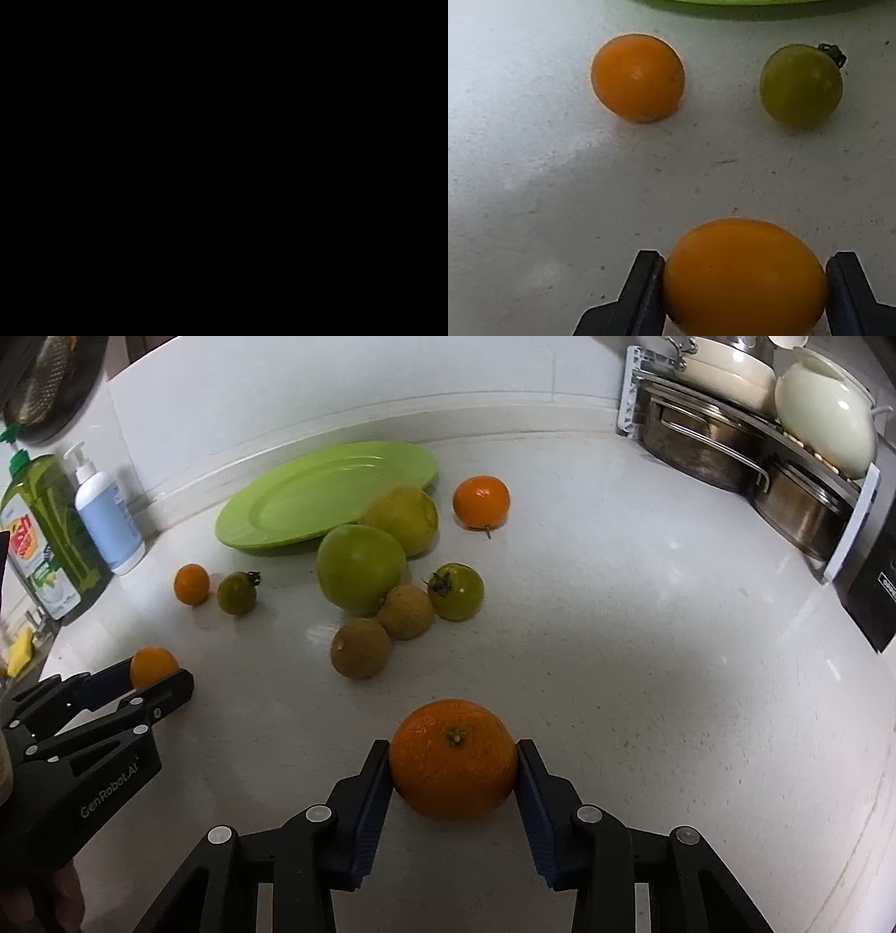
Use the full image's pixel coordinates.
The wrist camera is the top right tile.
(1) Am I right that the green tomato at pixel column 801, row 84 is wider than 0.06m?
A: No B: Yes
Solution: A
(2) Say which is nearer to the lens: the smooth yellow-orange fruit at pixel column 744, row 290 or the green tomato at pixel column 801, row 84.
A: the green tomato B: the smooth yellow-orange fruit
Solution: B
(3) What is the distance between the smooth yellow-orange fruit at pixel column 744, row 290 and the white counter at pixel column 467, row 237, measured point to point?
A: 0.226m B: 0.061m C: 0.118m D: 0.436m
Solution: C
